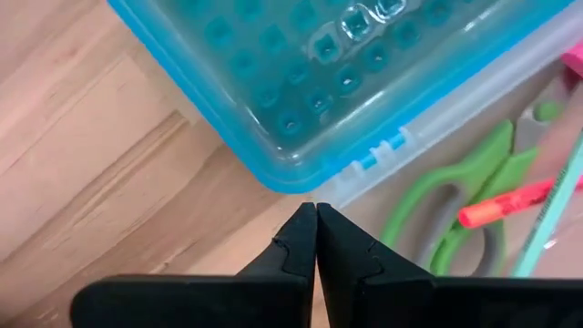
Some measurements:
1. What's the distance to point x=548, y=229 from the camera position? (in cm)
around 17.1 cm
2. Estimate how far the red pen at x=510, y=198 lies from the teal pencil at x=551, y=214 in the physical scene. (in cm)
around 2.9 cm
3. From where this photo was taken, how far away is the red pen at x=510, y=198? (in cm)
around 16.4 cm
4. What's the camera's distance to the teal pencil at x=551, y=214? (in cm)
around 16.9 cm
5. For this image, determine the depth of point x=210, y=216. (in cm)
around 15.8 cm
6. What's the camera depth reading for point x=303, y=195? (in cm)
around 15.8 cm
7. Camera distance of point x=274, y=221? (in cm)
around 16.2 cm
